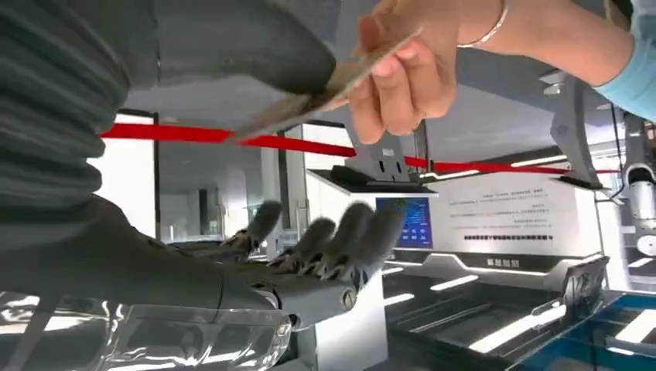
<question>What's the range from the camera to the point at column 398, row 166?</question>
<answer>1.34 m</answer>
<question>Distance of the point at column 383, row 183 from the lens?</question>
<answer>1.26 m</answer>
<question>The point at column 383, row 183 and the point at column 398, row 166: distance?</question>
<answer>0.13 m</answer>
